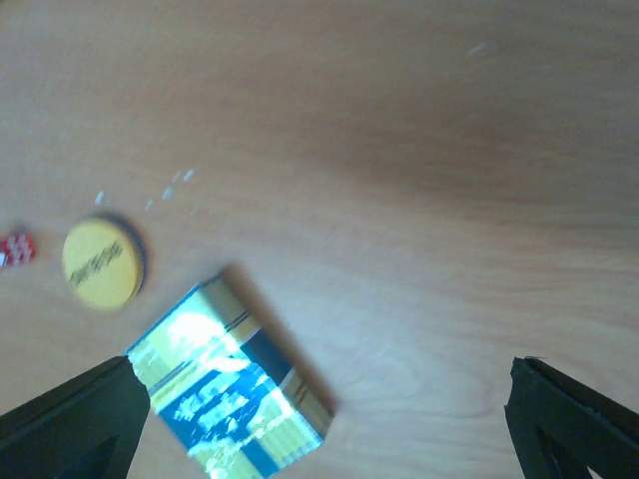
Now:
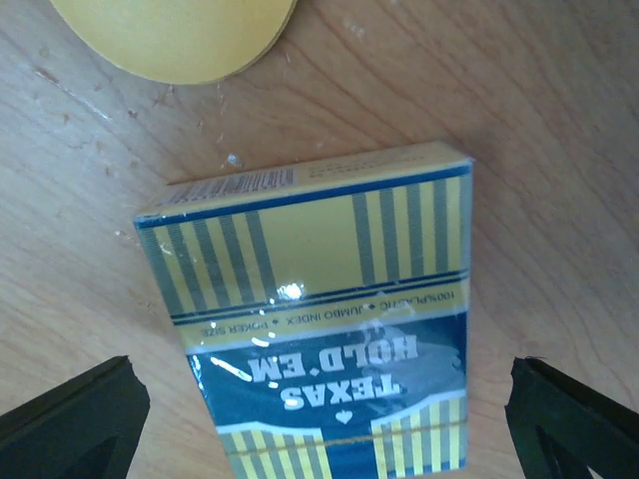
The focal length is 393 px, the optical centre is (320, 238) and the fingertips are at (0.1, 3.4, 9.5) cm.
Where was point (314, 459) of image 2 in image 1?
[240, 459]
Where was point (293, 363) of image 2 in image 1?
[195, 401]
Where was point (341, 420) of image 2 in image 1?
[233, 427]
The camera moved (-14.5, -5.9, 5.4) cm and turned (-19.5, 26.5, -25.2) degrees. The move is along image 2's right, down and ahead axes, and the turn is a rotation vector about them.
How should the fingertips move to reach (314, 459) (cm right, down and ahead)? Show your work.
Same point in image 1: (240, 459)
Lens distortion: small
Without the rotation = (240, 459) rotated by (19.5, -26.5, 25.2) degrees = (-38, 240)
Shift in x = -38 - 314 = -352 px
Pixels from centre = -38 - 320 = -358 px
Depth = (focal length * move right - pixels from centre * move ahead) / shift = (393 * (-14.5) - (-358) * 5.4) / (-352) = (-5698.5 - (-1933.2)) / (-352) = -3765.3 / (-352) = 10.7 cm
Right of the camera = (x - centre x) * depth / focal length = (314 - 320) * 10.7 / 393 = -0.2 cm
Down from the camera = (y - centre y) * depth / focal length = (459 - 238) * 10.7 / 393 = 6.0 cm
Offset = (right, down, depth) - fingertips = (-0.2, 6.0, 10.7) - (0.1, 3.4, 9.5) = (-0.3, 2.6, 1.2) cm
Between the fingers? no
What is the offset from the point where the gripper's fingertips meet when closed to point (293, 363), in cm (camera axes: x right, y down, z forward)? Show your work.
Same point in image 1: (195, 401)
Lens distortion: small
Without the rotation = (195, 401) rotated by (19.5, -26.5, 25.2) degrees = (-89, 157)
Shift in x = -89 - 293 = -382 px
Pixels from centre = -89 - 320 = -409 px
Depth = (focal length * move right - pixels from centre * move ahead) / shift = (393 * (-14.5) - (-409) * 5.4) / (-382) = (-5698.5 - (-2208.6)) / (-382) = -3489.9 / (-382) = 9.1 cm
Right of the camera = (x - centre x) * depth / focal length = (293 - 320) * 9.1 / 393 = -0.6 cm
Down from the camera = (y - centre y) * depth / focal length = (363 - 238) * 9.1 / 393 = 2.9 cm
Offset = (right, down, depth) - fingertips = (-0.6, 2.9, 9.1) - (0.1, 3.4, 9.5) = (-0.7, -0.5, -0.4) cm
Between the fingers? yes
